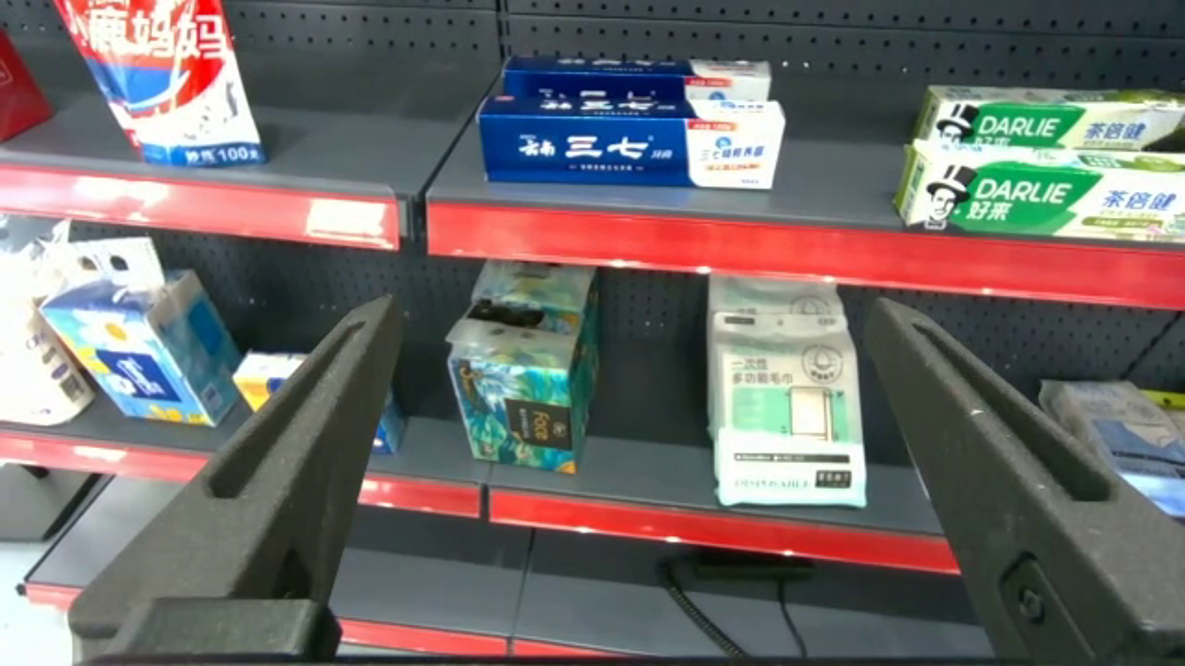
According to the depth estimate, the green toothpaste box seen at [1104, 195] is 41.7 cm from the camera.
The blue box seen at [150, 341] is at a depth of 69.2 cm.
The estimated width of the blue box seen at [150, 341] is 16.7 cm.
